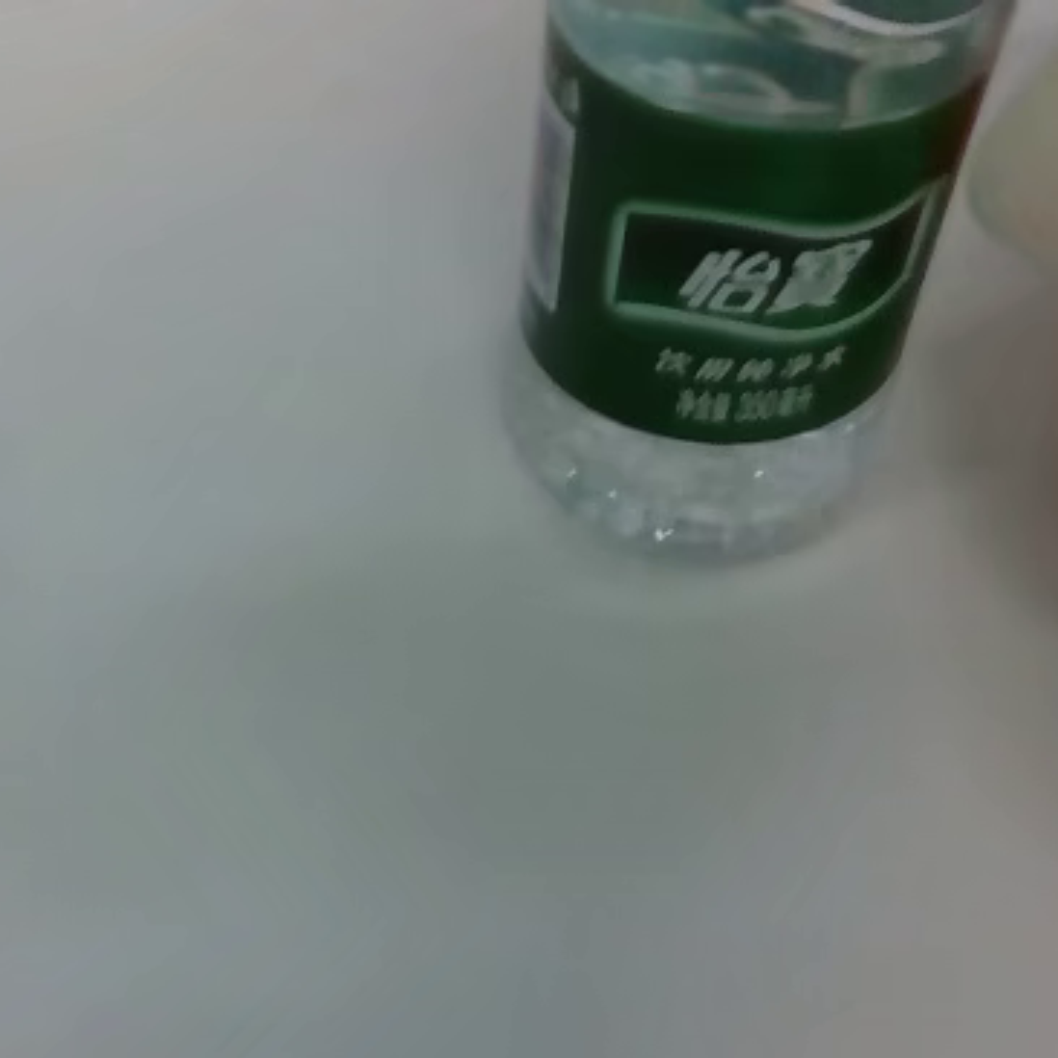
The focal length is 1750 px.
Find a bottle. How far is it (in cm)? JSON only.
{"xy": [747, 157], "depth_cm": 21.9}
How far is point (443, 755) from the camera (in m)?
0.258
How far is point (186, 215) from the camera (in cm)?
33.5
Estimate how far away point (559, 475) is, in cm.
27.9
